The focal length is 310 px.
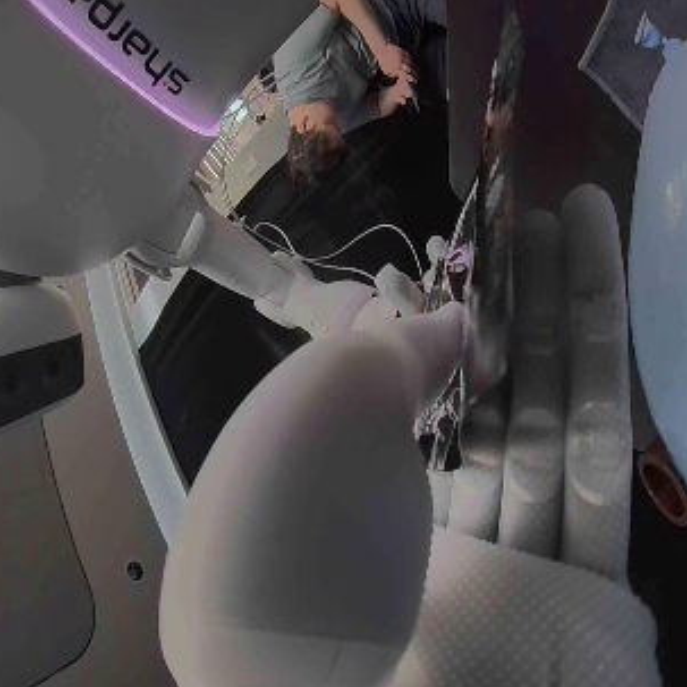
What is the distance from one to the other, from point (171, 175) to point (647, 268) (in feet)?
1.185

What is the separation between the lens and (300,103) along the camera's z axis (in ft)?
3.085

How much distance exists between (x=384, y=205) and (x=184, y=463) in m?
1.617

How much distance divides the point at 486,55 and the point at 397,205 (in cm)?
111.3

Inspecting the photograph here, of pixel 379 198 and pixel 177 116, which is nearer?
pixel 177 116

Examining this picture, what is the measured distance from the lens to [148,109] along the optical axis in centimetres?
18.5

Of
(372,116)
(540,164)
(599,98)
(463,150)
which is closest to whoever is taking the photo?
(599,98)

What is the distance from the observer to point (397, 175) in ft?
4.548

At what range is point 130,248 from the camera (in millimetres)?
309

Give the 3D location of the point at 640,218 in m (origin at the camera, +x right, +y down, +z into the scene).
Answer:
(0.131, -0.051, 0.092)

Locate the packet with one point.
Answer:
(502, 153)

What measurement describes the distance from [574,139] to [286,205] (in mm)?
1517

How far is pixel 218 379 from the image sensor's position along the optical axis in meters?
1.634

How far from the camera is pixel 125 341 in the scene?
6.356 feet

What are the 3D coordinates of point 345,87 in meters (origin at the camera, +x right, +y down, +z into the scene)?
(-0.014, -0.718, 0.946)

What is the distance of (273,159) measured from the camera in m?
1.680

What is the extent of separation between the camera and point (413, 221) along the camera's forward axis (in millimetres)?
1339

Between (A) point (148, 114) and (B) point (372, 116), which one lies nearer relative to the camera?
(A) point (148, 114)
